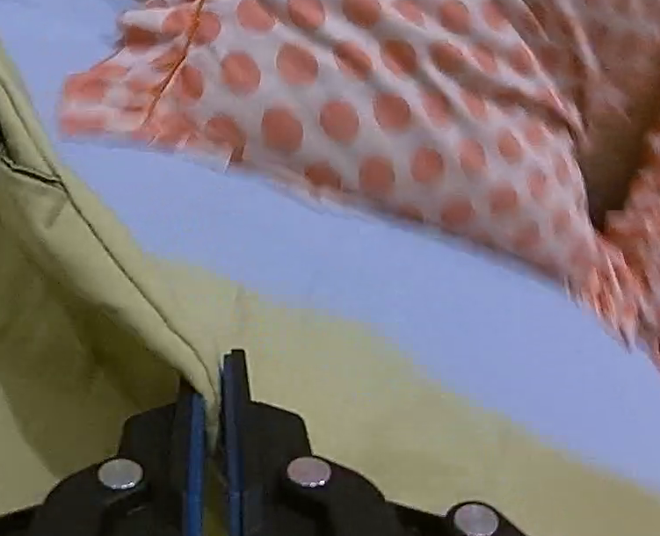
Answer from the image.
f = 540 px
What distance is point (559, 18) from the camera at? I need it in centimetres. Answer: 39.5
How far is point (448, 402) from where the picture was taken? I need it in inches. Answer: 11.0
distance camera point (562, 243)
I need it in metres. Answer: 0.434
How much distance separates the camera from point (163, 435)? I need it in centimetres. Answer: 8.6
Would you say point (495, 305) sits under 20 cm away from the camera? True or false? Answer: false
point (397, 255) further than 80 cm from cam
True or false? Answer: false
